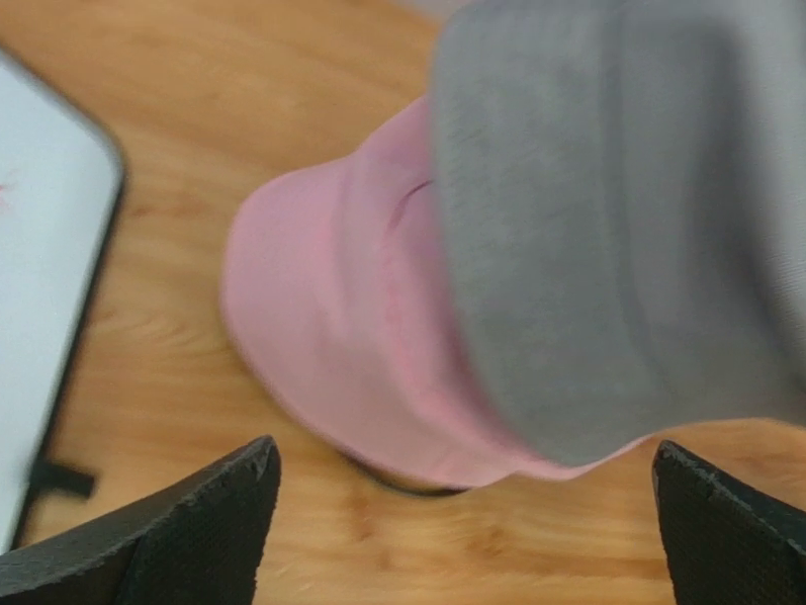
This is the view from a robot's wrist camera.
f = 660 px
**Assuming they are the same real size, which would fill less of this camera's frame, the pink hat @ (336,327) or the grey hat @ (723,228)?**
the pink hat

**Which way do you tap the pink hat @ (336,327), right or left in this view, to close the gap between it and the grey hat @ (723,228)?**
right

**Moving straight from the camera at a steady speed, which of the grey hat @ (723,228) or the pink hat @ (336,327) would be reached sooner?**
the grey hat

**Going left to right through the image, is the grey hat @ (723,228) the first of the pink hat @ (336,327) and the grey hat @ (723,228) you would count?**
no

